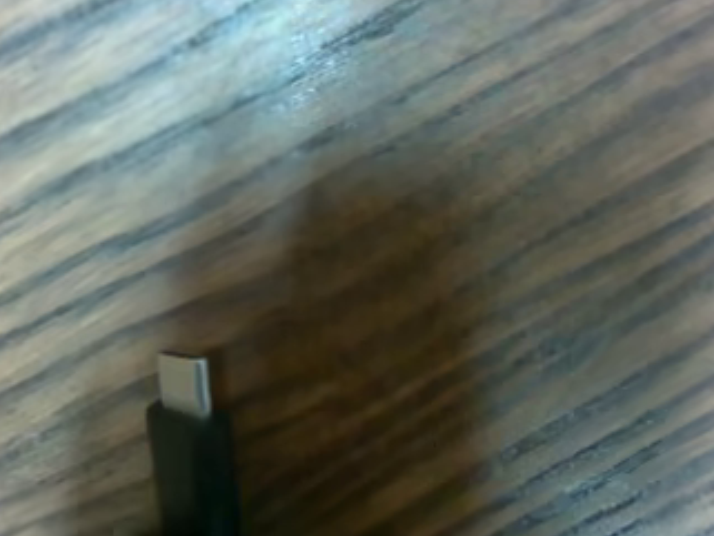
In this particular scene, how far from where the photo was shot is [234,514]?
0.094 m

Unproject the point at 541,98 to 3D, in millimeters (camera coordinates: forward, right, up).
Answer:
(90, 22, 20)

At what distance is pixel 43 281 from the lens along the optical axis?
0.298ft

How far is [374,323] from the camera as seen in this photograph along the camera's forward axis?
93 millimetres

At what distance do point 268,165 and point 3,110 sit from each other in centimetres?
3.4

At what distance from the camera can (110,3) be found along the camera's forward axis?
0.087 meters

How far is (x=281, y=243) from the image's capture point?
0.091 metres

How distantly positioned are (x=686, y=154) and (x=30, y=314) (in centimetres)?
8.4

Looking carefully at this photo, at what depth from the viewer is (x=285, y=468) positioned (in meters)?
0.095

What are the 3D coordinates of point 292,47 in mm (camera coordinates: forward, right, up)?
(88, -8, 26)

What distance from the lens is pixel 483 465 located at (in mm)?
96

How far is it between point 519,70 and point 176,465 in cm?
6.5

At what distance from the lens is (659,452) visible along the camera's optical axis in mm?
96

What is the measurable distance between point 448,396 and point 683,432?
3.0 centimetres

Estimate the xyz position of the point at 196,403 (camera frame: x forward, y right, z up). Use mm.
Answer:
(91, -21, -18)

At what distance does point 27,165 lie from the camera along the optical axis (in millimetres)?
89

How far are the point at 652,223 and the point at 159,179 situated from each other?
0.199ft
